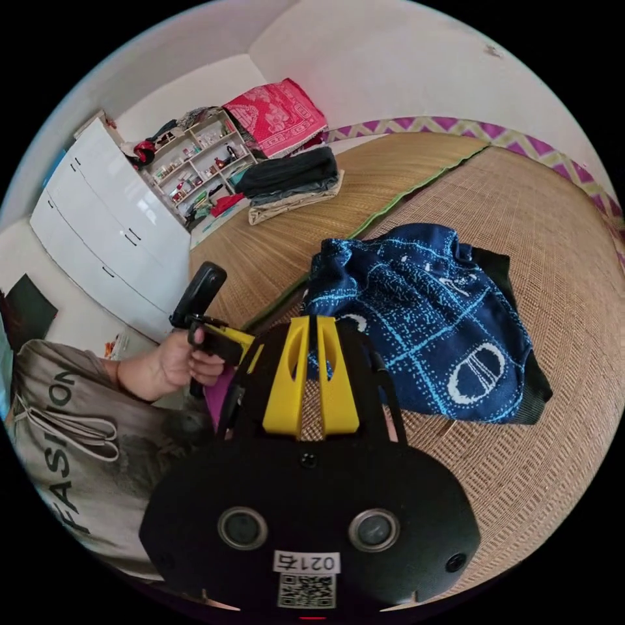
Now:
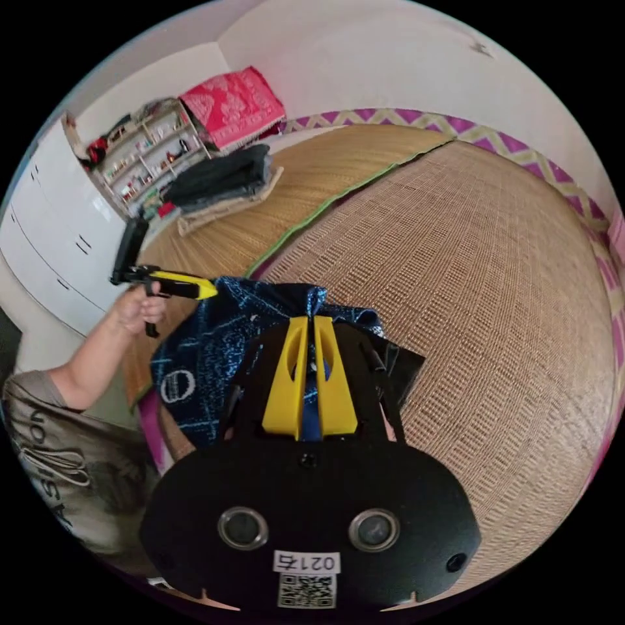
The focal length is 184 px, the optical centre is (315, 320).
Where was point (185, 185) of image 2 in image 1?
[260, 178]
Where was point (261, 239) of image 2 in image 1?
[345, 223]
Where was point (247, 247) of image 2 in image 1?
[332, 228]
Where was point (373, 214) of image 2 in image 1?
[439, 207]
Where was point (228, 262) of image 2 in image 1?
[314, 239]
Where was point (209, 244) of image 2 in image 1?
[288, 228]
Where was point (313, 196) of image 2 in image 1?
[384, 191]
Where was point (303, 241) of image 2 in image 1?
[386, 224]
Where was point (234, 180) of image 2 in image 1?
[305, 176]
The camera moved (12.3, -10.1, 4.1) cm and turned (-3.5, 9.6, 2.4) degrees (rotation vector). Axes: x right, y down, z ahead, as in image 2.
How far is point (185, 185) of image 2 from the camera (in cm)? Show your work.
In image 1: (260, 178)
Lens distortion: too large to triangulate
Depth: about 48.4 cm
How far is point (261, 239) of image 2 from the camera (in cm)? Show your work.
In image 1: (345, 223)
Lens distortion: too large to triangulate
Depth: about 39.9 cm
